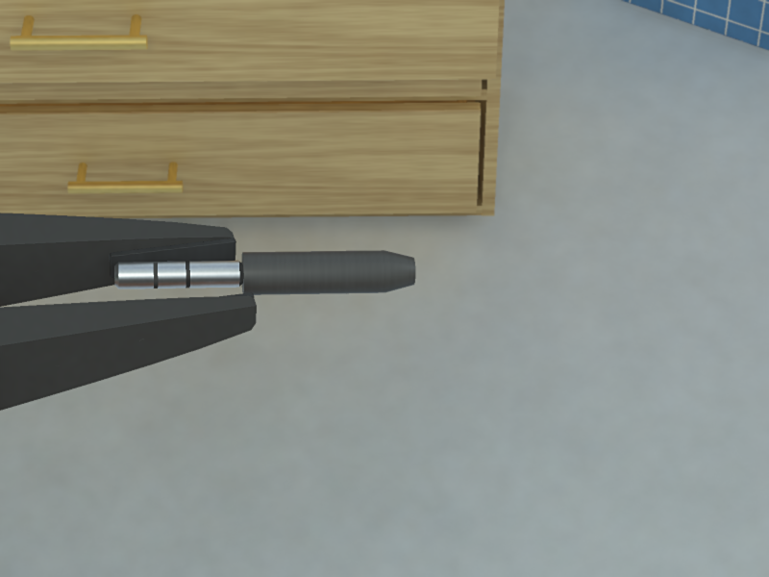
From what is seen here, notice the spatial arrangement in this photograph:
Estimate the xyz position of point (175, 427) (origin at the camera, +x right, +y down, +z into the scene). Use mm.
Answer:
(-175, 116, 1753)

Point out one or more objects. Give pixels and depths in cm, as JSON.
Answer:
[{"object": "plug", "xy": [278, 273], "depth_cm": 49.0}]

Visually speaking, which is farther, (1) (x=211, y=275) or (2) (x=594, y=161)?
(2) (x=594, y=161)

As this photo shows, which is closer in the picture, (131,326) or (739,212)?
(131,326)

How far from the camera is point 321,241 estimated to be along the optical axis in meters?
1.92

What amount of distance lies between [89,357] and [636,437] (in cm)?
131.1

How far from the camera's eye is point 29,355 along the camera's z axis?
1.512ft

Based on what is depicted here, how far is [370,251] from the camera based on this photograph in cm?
49.6

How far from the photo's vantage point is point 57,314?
18.34 inches

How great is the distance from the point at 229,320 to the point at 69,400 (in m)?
1.32

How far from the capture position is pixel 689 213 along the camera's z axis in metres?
1.95

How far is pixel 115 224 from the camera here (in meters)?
0.49

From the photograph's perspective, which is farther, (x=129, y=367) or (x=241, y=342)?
(x=241, y=342)

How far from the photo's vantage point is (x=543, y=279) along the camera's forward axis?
188.6 centimetres

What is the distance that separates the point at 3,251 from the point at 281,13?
1.12 metres

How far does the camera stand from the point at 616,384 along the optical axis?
1790 millimetres

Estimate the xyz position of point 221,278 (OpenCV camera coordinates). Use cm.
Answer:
(-3.8, -0.2, 49.0)

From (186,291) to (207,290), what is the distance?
19 mm
